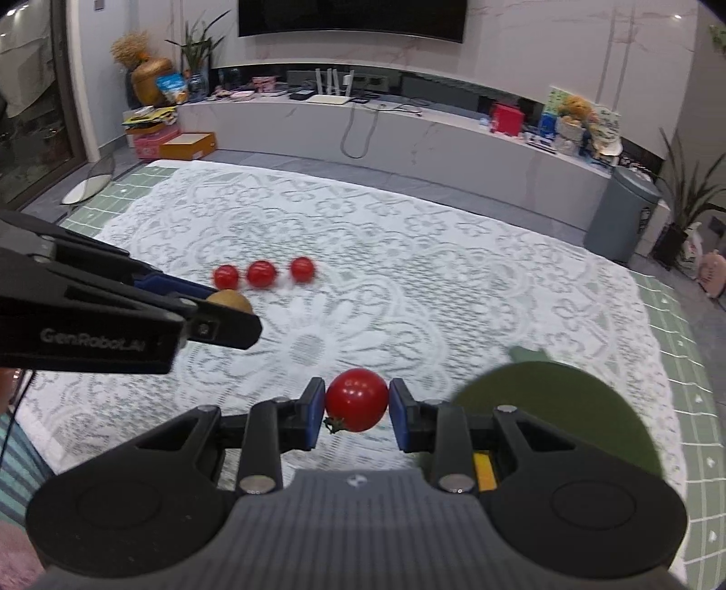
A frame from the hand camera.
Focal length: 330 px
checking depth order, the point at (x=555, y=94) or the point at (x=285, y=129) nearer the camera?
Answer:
The point at (x=555, y=94).
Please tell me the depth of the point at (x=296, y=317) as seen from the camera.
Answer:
34 centimeters.
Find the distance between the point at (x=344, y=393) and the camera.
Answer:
14 centimeters.
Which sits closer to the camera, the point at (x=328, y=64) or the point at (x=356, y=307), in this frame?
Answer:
The point at (x=356, y=307).
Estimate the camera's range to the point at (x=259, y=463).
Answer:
6 centimeters.
